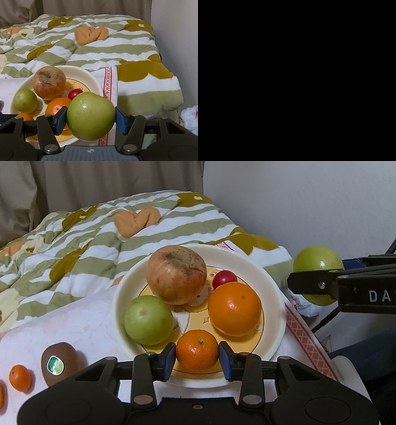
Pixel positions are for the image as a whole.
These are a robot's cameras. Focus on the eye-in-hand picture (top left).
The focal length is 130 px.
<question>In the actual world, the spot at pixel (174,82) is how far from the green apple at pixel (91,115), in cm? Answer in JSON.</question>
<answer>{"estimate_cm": 39.4}</answer>
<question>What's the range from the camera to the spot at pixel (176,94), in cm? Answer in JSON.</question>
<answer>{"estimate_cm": 38.6}</answer>
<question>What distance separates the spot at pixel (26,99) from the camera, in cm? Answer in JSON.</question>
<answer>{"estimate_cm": 23.1}</answer>
